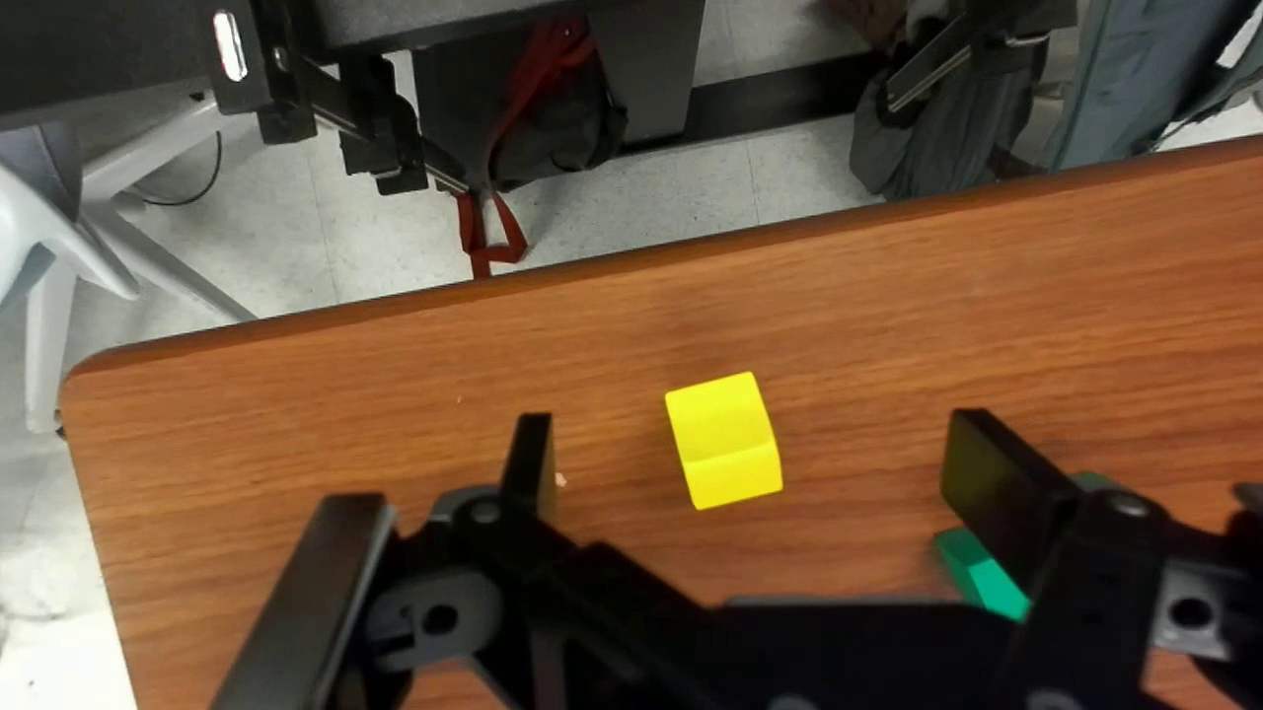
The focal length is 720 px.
For a robot that picked up the dark bag @ (x=524, y=119), which way would it carry it to reach the yellow block @ (x=721, y=425), left or right in the frame?
a. right b. left
a.
Tell me whether the dark bag @ (x=524, y=119) has to head closer to the camera or farther from the camera to reach the yellow block @ (x=721, y=425).
a. closer b. farther
a.
To get the yellow block @ (x=721, y=425) onto the dark bag @ (x=524, y=119), is the required image direction down or up?
a. up b. down
a.
Is the yellow block @ (x=721, y=425) under 12 millimeters across?
a. Yes b. No
b.
